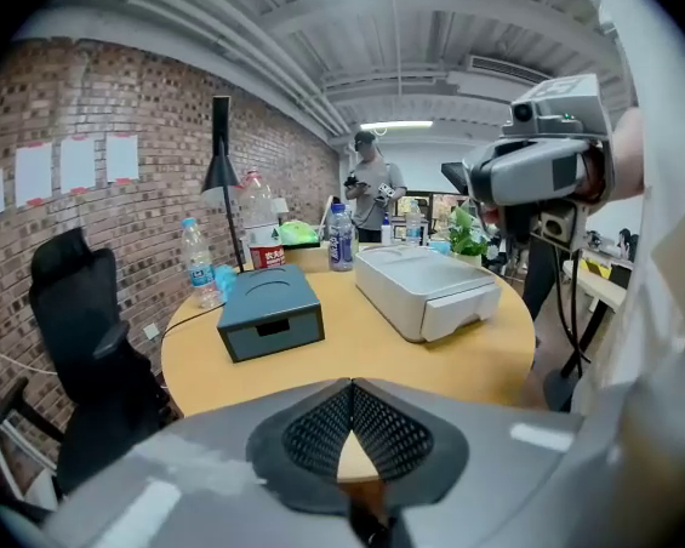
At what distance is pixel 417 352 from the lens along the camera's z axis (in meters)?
0.23

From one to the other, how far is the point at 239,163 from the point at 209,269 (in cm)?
164.6

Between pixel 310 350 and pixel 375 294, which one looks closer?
pixel 310 350

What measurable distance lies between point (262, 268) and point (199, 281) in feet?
0.51

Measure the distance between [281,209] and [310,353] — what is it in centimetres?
211.5

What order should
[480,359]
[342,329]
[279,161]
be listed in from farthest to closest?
[279,161] > [342,329] > [480,359]

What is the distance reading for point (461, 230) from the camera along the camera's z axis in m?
0.38

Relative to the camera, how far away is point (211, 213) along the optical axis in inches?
49.98

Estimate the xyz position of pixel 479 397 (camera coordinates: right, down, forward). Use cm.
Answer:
(15.5, 13.7, 15.1)

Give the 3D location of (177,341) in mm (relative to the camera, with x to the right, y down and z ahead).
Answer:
(-322, 128, 271)

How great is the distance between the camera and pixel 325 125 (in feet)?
8.65

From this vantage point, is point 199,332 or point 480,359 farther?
point 199,332

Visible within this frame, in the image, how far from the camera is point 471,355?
0.21 meters

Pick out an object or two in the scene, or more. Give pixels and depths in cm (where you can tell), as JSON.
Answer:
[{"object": "person", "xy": [374, 187]}, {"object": "dark recessed grip", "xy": [272, 330], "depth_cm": 24.2}, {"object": "black lamp", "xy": [221, 152], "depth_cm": 37.5}]

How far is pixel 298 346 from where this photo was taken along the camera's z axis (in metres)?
0.26

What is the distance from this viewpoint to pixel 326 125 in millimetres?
2648

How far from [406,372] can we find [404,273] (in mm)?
157

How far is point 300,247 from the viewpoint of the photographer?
551mm
